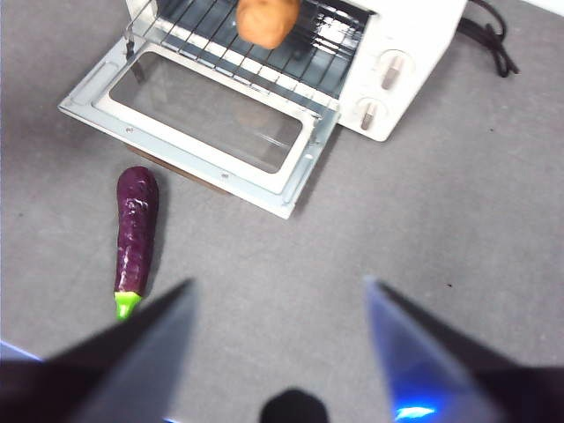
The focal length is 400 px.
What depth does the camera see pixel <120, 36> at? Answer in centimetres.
approximately 55.5 cm
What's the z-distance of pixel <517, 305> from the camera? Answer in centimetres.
approximately 48.8 cm
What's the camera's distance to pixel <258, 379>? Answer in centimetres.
approximately 42.5 cm
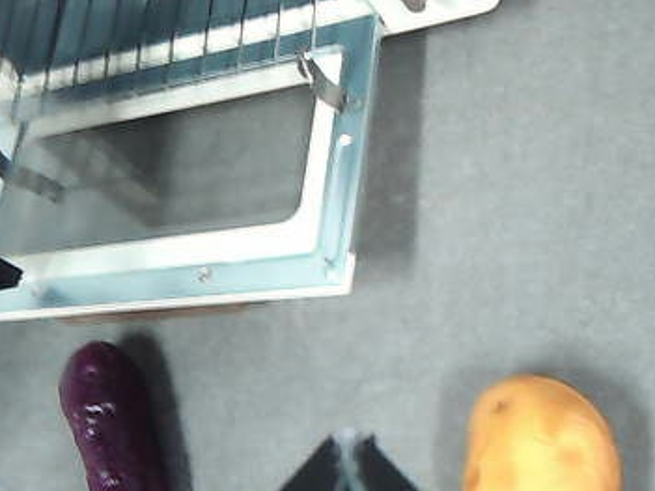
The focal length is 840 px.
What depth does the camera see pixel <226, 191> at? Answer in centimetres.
approximately 52.9 cm
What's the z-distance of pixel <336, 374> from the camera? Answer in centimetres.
approximately 44.8 cm
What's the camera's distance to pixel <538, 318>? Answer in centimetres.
approximately 40.7 cm
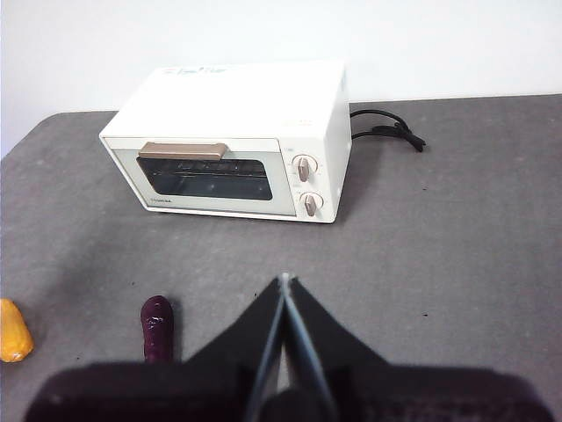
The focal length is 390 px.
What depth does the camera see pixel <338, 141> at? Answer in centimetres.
approximately 63.6 cm
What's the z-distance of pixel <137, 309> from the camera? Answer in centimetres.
approximately 63.1 cm
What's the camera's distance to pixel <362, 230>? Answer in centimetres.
approximately 66.6 cm
